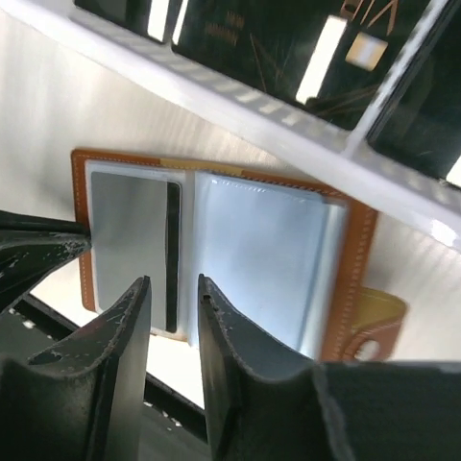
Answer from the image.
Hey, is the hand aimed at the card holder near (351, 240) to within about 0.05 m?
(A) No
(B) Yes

A

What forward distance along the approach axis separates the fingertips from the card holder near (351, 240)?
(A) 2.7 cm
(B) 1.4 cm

B

